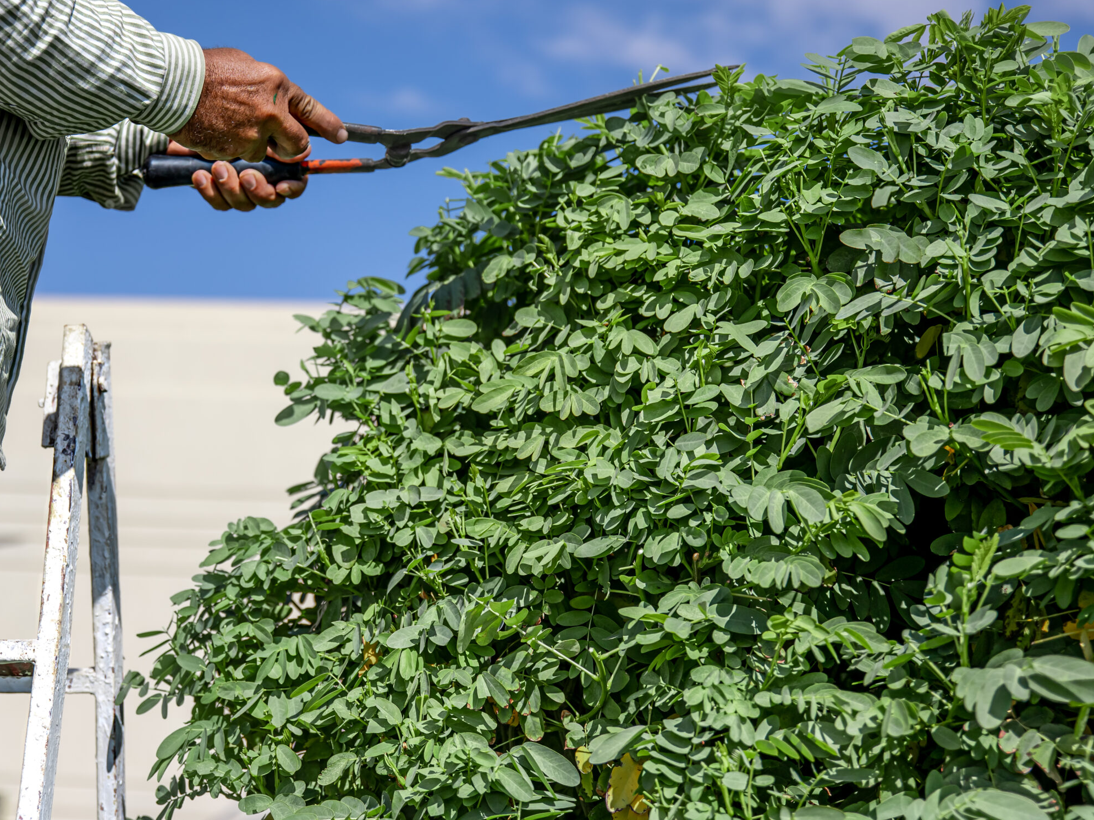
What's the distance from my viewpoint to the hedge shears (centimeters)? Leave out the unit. 146
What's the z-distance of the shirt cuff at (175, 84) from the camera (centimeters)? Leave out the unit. 123
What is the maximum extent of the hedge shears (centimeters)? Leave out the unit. 61
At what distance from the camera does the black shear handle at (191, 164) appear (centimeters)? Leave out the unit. 149
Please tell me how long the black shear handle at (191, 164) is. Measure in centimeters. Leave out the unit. 18
